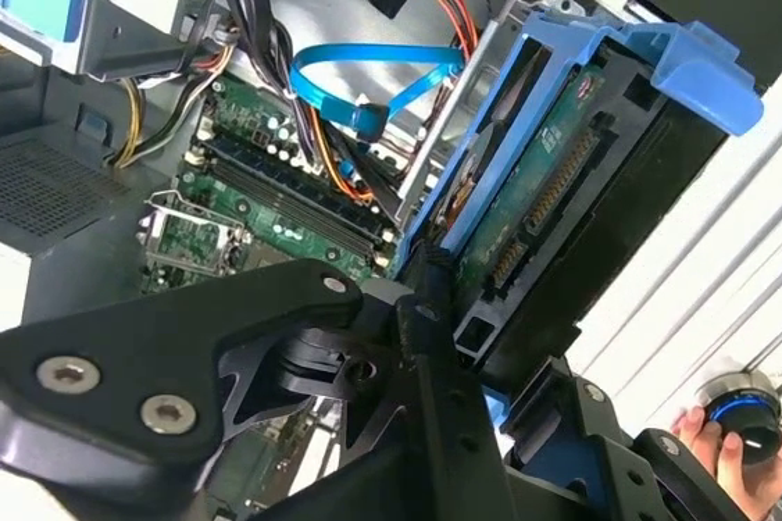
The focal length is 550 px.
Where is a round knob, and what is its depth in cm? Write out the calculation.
Pixel: (739, 409)
Opposite edges: (721, 375), (773, 454)
Size in pixels = sqrt((773 - 721)^2 + (454 - 375)^2) = 95 px
Real size ≈ 7.5 cm
Distance = focal length * real size / size in pixels = 550 * 7.5 / 95 = 43.4 cm
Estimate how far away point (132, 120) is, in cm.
36.1
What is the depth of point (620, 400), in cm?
50.2
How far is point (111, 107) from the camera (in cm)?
39.3
